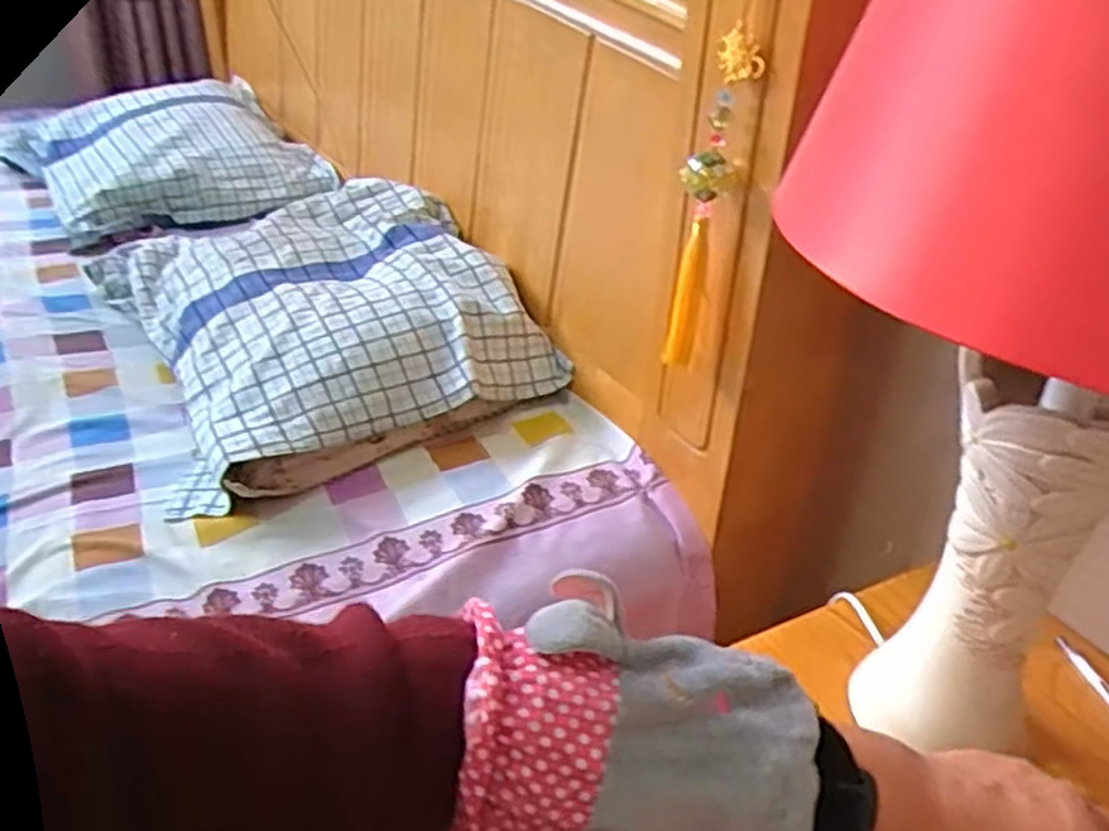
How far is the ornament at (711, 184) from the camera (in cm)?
64.7
